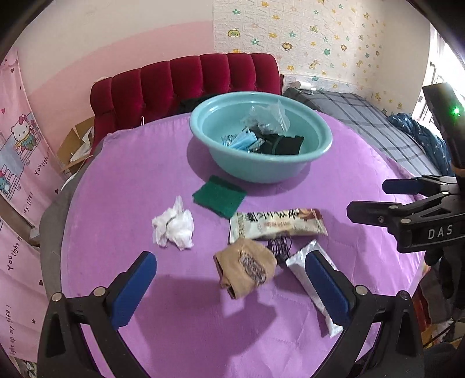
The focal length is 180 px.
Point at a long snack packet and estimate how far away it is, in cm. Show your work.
Location: (276, 225)
Endpoints: (275, 211), (278, 237)
Size in pixels = sqrt((278 - 275)**2 + (237 - 211)**2) = 26 px
True size ~ 3.8 cm
Distance from the camera = focal length * true size / size in pixels = 180 * 3.8 / 26 = 26.3 cm
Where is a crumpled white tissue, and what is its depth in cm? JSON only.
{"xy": [172, 228], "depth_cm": 22.4}
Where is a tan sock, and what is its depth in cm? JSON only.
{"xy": [246, 267], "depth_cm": 20.3}
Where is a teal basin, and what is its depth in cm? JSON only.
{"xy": [324, 136], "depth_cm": 28.2}
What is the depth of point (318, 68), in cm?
111.4
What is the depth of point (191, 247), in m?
0.246
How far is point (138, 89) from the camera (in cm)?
78.8
